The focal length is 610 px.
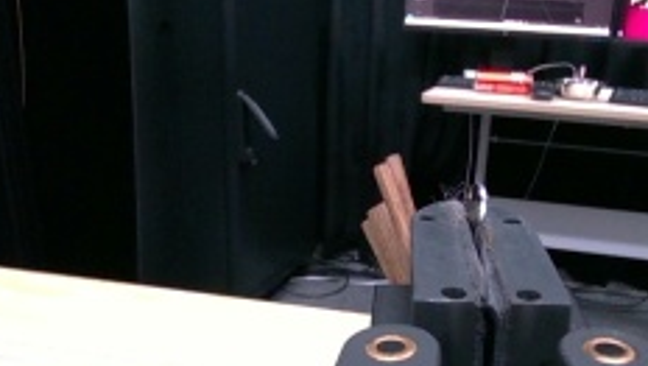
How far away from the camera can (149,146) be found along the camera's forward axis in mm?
1570

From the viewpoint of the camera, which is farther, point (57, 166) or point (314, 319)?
point (57, 166)

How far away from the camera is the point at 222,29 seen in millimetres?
1568

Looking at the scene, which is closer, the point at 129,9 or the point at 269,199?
the point at 129,9

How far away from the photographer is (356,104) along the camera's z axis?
218.7 cm

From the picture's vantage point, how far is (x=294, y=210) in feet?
6.781

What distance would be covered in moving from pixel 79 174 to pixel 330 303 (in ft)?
2.796

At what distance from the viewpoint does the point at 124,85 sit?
1.467 m

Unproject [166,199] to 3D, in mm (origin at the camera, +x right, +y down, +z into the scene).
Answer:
(-403, 48, 1664)

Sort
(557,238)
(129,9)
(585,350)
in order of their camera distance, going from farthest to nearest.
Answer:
(557,238), (129,9), (585,350)

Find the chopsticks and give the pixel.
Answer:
(389, 219)

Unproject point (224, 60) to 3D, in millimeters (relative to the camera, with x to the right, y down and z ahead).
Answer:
(-236, -300, 1585)

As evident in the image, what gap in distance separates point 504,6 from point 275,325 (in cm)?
143.6

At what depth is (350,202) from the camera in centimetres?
227.8

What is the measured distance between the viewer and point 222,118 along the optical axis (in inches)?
63.94

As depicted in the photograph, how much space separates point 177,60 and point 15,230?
0.561 m

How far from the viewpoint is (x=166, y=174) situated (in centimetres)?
165.0

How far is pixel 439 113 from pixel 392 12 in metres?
0.368
